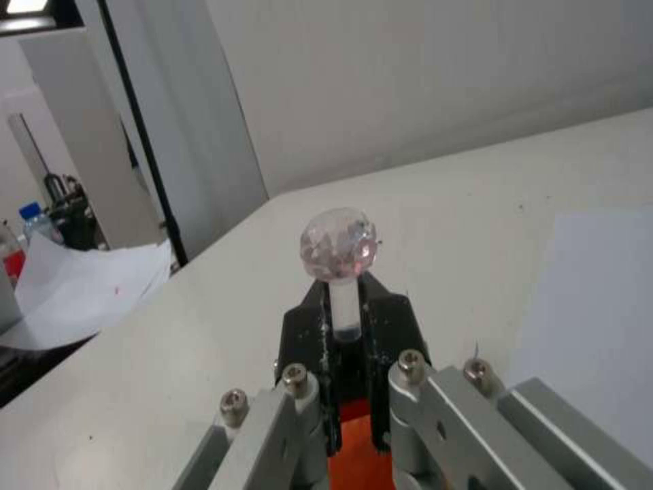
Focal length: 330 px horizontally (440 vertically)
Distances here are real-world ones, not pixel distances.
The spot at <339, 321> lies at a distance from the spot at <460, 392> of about two inches.
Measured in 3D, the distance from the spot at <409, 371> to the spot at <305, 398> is one inch.
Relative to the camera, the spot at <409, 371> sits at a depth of three inches.
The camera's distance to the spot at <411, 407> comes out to three inches.
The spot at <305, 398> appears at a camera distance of three inches.
